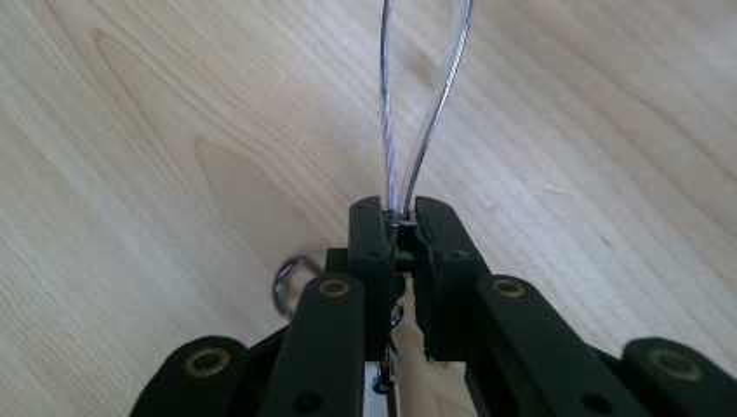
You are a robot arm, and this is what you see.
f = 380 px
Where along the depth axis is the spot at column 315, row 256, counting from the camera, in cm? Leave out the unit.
13.6
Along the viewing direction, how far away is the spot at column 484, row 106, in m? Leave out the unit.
0.134
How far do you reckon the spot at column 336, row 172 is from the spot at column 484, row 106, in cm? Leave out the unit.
5.8
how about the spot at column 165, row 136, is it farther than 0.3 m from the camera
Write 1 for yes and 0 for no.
0
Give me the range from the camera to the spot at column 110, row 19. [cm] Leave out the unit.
14.3
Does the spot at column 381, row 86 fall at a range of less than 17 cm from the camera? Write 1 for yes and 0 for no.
1
